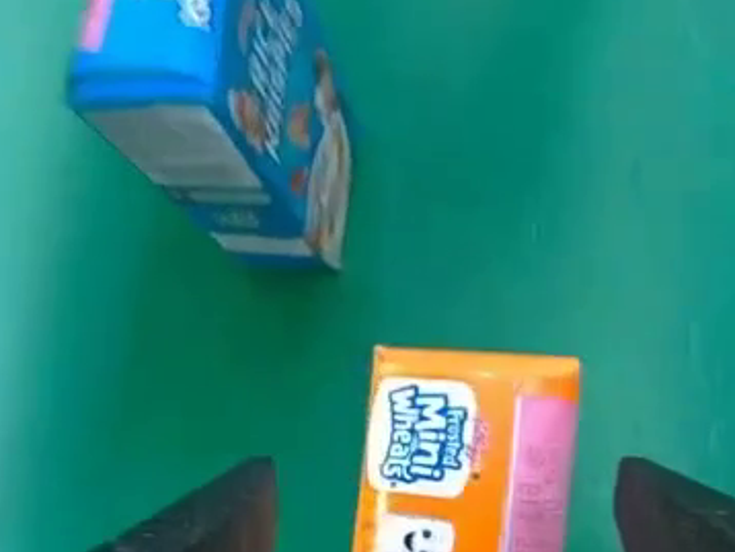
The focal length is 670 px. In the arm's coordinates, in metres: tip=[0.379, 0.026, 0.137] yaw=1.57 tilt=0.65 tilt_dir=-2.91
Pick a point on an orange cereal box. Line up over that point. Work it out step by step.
Orange cereal box: at (458, 538)
Spot straight below the gripper: (455, 492)
Gap right in the image ≈ 0.001 m
Gap up in the image ≈ -0.008 m
Image right, in the arm's axes = (cos(yaw), sin(yaw)) = (cos(1.57), sin(1.57)) = (0.001, 1.000)
Image up, in the arm's axes = (-sin(yaw), cos(yaw)) = (-1.000, 0.001)
Move = gap right × image right + gap up × image up = 0.001 × (0.001, 1.000) + (-0.008) × (-1.000, 0.001) = (0.008, 0.001) m
Goal = tip + move = (0.379, 0.026) + (0.008, 0.001) = (0.387, 0.027) m
Distance to move = √(0.008² + 0.001²) = 0.008 m
Already lined up (within 0.02 m)? 0.008 < 0.02, so yes
